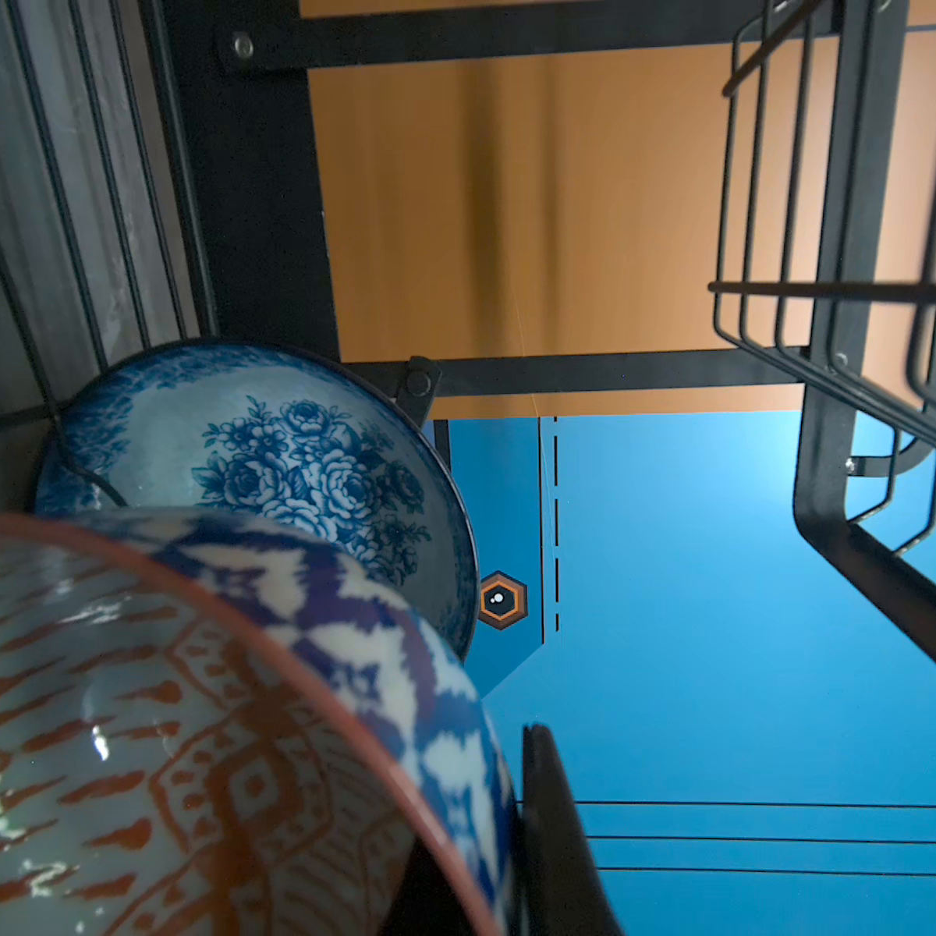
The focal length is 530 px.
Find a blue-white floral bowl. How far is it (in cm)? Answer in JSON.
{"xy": [235, 427], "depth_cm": 16.8}
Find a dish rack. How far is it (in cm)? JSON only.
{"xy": [230, 56], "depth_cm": 16.5}
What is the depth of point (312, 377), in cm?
15.0
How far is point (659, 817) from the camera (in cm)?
45.6
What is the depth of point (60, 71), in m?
0.153
